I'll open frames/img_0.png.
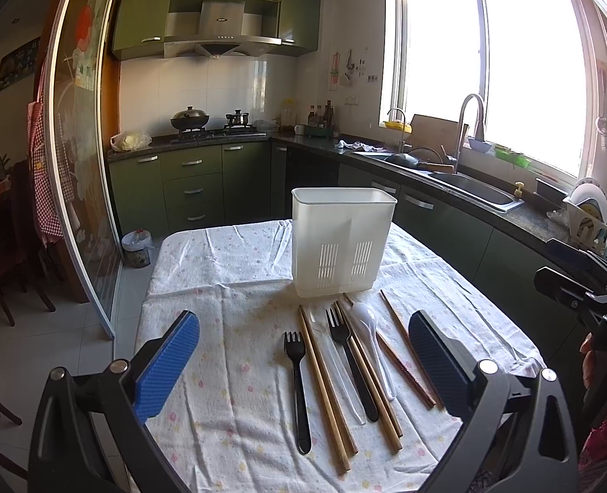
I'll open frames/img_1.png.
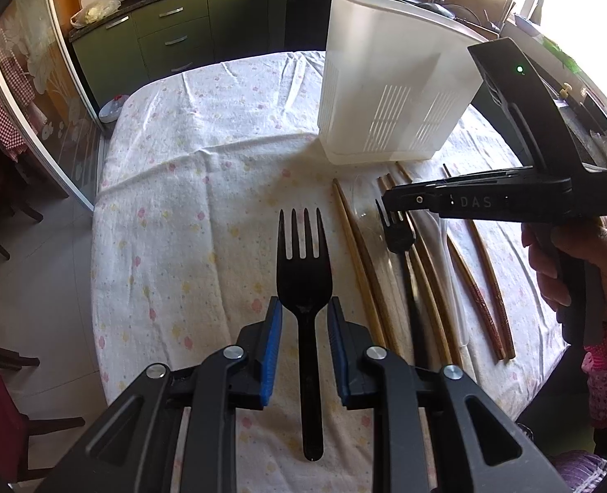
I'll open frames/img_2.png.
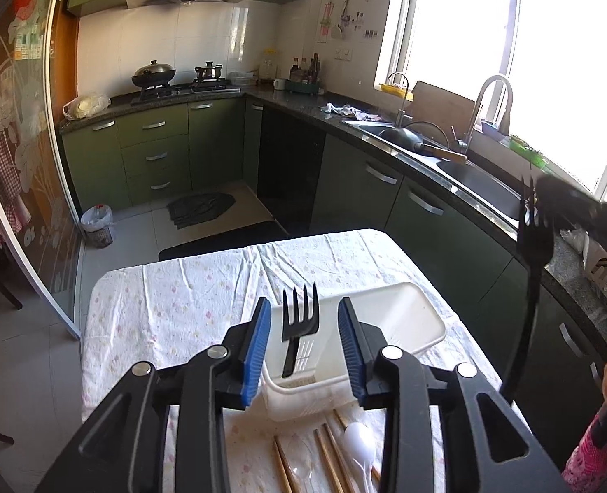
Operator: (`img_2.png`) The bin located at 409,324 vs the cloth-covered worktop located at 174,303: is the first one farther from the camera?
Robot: No.
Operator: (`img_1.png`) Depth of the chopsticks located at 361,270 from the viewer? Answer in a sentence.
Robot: It's roughly 0.191 m from the lens.
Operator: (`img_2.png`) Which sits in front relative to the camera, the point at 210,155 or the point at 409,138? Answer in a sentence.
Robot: The closer one is the point at 409,138.
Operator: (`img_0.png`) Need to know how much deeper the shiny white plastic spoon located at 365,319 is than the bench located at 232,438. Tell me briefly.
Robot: Estimated 0.147 m.
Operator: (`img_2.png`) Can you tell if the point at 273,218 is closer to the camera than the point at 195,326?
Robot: No.
